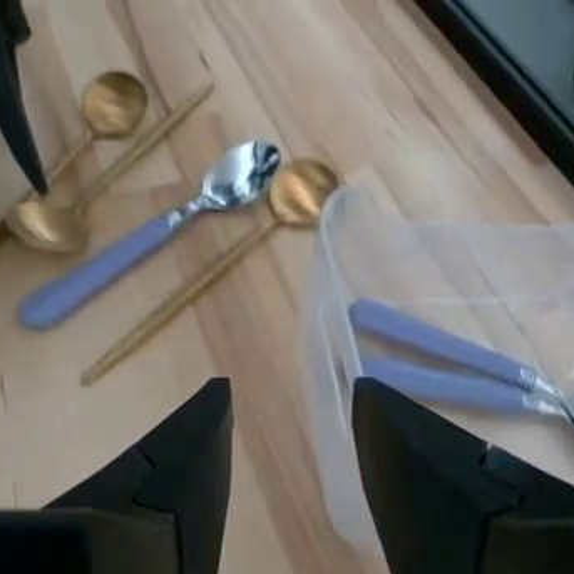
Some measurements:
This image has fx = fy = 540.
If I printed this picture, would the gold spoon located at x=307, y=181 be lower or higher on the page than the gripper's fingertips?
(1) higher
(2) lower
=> 1
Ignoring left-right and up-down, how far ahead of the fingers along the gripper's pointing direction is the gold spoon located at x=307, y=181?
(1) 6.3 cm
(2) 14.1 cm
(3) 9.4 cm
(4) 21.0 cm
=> 4
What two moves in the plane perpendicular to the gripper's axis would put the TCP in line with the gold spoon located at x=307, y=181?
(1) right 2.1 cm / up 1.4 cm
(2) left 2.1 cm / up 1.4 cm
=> 1
